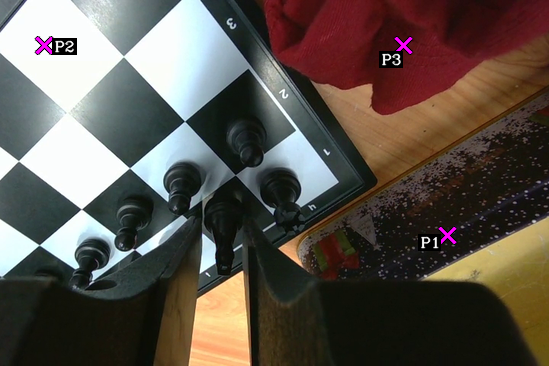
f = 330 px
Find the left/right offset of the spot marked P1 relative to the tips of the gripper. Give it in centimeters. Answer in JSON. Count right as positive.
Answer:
{"right_cm": 8.8}
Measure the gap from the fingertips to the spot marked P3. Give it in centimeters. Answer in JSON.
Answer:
{"estimate_cm": 9.7}
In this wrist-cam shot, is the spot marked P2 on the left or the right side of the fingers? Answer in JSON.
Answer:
{"estimate": "left"}
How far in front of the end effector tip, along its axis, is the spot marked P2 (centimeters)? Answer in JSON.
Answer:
{"estimate_cm": 2.6}
